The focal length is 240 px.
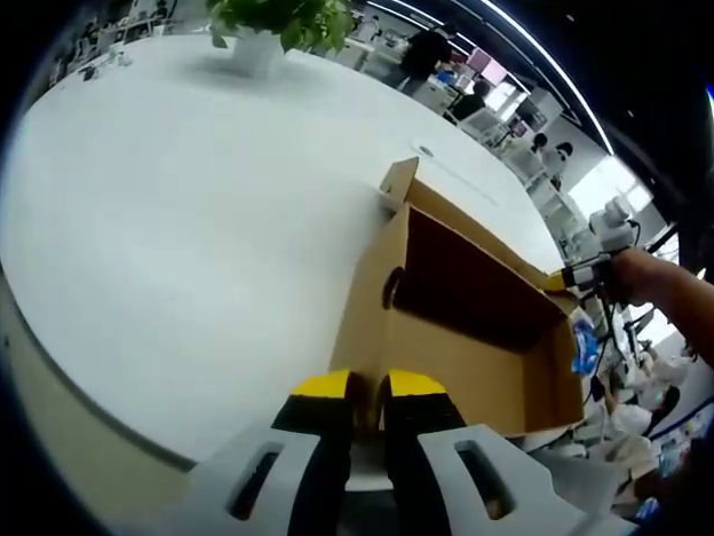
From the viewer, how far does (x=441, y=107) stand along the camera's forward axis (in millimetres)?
2364

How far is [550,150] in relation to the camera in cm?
224.2

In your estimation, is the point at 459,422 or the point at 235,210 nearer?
the point at 459,422

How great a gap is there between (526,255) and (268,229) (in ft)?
1.834

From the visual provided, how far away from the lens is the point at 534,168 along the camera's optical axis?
226.8 centimetres

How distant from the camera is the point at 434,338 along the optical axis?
8.54 inches

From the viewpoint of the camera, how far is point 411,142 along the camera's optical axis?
503 millimetres

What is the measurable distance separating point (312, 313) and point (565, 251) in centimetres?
490.0

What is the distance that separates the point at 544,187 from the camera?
2.932 meters

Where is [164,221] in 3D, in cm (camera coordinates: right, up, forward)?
(-18.2, 4.2, 17.0)

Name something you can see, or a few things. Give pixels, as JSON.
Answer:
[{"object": "potted plant", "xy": [275, 20]}]

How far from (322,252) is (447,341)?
6.02 inches

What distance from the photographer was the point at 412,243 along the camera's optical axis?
0.198m

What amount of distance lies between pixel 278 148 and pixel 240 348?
259 millimetres

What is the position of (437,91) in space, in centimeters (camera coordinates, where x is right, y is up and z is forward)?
(95.1, 214.7, 223.0)

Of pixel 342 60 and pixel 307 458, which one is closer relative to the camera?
pixel 307 458

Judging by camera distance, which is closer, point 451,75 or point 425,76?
point 425,76

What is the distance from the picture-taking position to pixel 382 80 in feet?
7.518
